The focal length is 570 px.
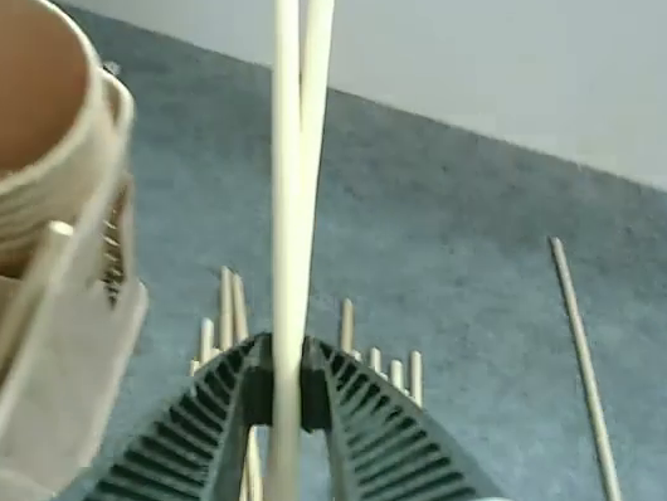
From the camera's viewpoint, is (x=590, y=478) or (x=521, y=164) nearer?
(x=590, y=478)

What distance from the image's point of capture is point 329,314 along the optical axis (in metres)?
0.35

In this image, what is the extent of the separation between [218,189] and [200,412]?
290mm

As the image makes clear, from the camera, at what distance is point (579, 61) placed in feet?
1.29

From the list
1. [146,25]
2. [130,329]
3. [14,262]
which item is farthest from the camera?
[146,25]

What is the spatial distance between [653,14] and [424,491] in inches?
15.00

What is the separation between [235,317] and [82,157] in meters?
0.18

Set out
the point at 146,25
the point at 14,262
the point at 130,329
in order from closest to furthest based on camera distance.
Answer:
the point at 14,262 → the point at 130,329 → the point at 146,25

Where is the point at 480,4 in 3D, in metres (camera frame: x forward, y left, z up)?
(0.367, -0.095, 0.160)

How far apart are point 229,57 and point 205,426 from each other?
382 mm

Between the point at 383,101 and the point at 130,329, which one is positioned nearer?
the point at 130,329

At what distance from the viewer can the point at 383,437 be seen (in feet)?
0.31

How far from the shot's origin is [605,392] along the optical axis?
1.216ft

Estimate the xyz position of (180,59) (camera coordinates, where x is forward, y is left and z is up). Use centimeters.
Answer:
(42.2, 11.5, 14.3)

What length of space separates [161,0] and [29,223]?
0.29 m

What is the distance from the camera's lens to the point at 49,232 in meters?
0.17

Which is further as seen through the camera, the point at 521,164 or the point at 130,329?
the point at 521,164

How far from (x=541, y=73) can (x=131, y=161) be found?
29.2 centimetres

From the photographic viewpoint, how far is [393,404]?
0.10 m

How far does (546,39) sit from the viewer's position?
0.38 metres

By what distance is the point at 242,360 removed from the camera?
0.12 metres

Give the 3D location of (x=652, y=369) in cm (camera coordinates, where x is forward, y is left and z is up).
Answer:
(38.9, -21.6, -8.0)

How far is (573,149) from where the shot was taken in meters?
0.46
